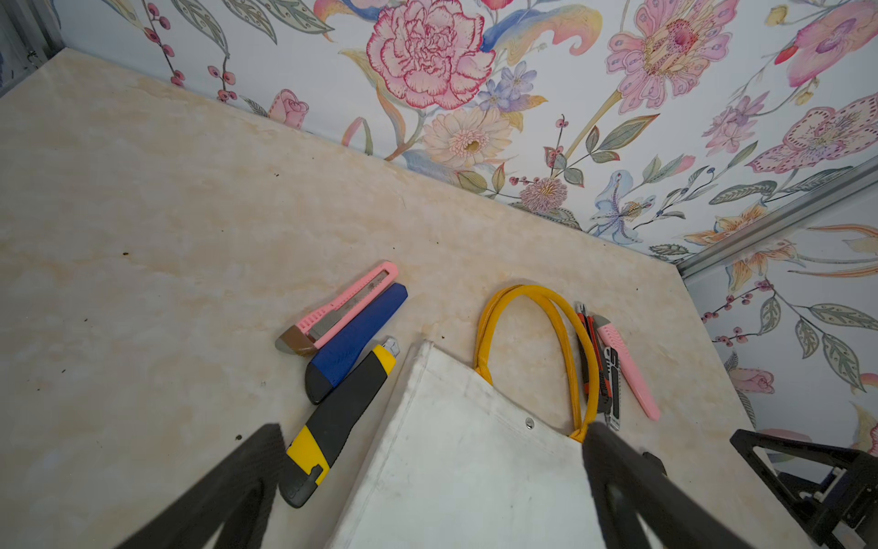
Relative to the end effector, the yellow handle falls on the right.
